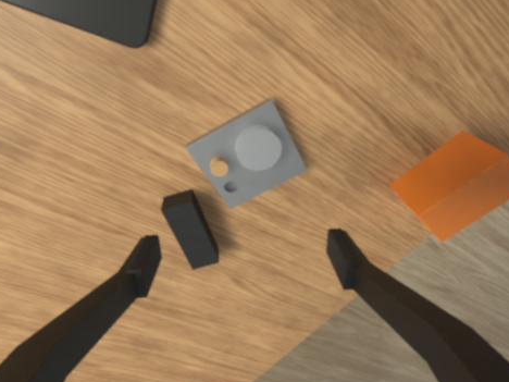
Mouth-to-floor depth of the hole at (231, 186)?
0.6 centimetres.

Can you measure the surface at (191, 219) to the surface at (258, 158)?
8.1 centimetres.

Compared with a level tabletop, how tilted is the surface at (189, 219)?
0°.

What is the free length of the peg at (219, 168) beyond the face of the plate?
0.8 centimetres.

